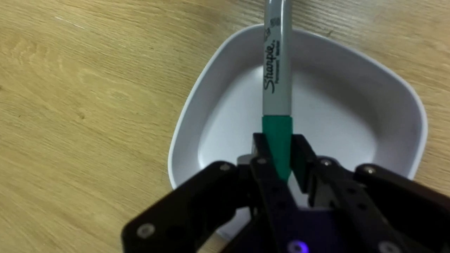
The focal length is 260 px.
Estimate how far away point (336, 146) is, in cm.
25.0
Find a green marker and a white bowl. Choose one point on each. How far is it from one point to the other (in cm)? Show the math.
Green marker: pixel (277, 91), depth ≈ 16.5 cm
White bowl: pixel (360, 116), depth ≈ 24.4 cm
Offset across the image ≈ 9.5 cm
Depth offset = 24.4 - 16.5 = 7.9 cm
Distance = sqrt(offset across the image^2 + depth offset^2) = sqrt(9.5^2 + 7.9^2) = 12.4 cm
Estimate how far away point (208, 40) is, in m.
0.28
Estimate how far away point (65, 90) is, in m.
0.31
